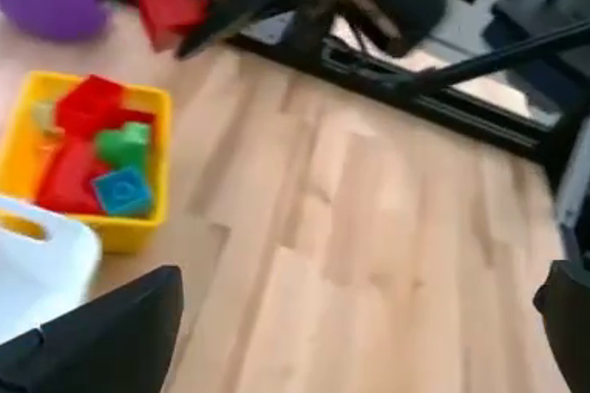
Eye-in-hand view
### How about the blue block at (x=124, y=197), does it exceed 2 centimetres across?
Yes.

### Tell me the distance between the camera and the red block at (x=173, y=8).
20.1 centimetres.

### How far does the camera sit from the blue block at (x=124, y=197)?
35.6 centimetres.

